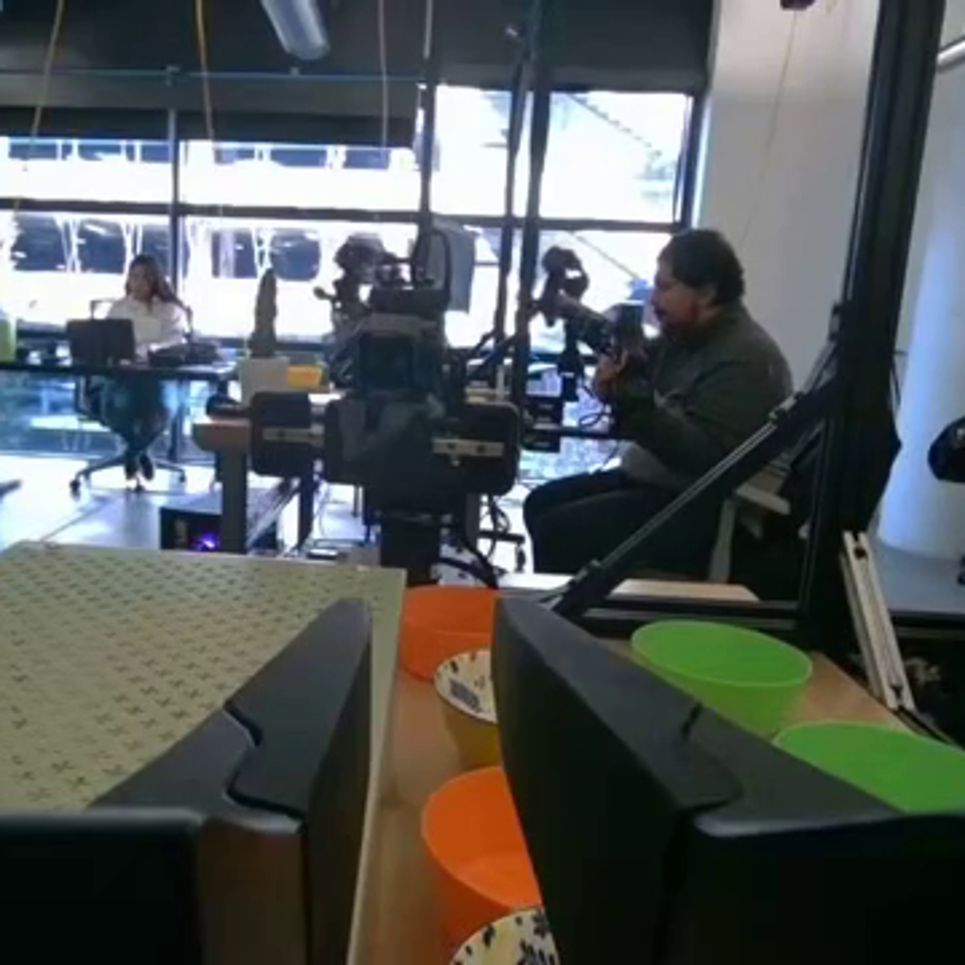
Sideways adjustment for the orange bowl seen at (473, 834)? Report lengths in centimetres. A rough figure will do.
right: 5
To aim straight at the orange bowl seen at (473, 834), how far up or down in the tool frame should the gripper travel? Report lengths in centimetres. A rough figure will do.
down: 25
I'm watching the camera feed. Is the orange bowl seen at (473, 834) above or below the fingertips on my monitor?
below
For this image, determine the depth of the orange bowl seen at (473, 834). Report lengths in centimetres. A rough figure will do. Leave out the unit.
43
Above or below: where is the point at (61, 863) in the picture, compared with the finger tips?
below
